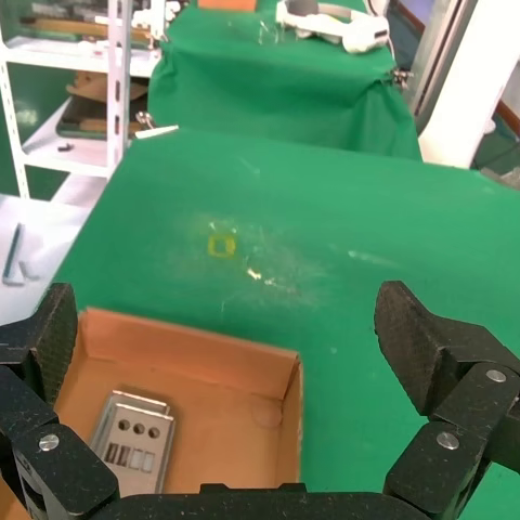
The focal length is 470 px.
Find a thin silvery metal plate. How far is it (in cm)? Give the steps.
Location: (134, 432)
Edges: (93, 437), (167, 454)
Size in the image = sqrt((167 - 93)^2 + (454 - 437)^2) = 76 px
Actual size ≈ 5.0 cm
Distance = focal length * actual size / size in the image = 470 * 5.0 / 76 = 30.9 cm
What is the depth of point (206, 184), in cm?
63.6
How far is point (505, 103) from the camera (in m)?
3.33
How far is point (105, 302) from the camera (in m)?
0.45
